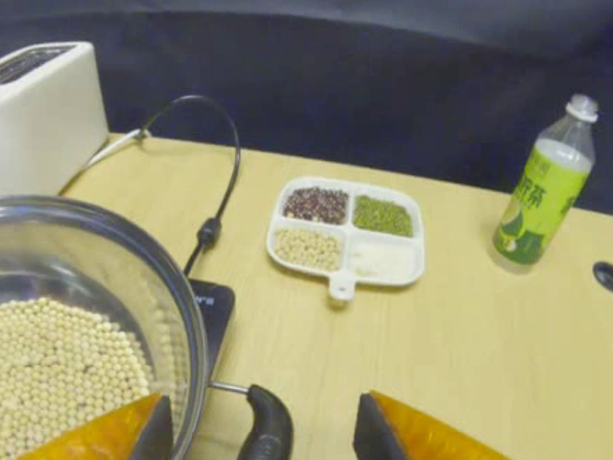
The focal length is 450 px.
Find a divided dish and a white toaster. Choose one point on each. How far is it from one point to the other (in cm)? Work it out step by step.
Divided dish: pixel (346, 231), depth ~ 44.8 cm
White toaster: pixel (20, 117), depth ~ 38.3 cm
Difference across the image ~ 35.0 cm
Depth difference = 44.8 - 38.3 = 6.5 cm
Distance = sqrt(difference across the image**2 + depth difference**2) = sqrt(35.0**2 + 6.5**2) = 35.6 cm
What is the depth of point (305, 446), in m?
0.283
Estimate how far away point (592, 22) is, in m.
0.453
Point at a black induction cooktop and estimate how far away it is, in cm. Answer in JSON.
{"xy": [213, 305], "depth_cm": 32.6}
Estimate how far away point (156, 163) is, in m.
0.568
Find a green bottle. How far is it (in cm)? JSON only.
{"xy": [544, 186], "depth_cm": 36.2}
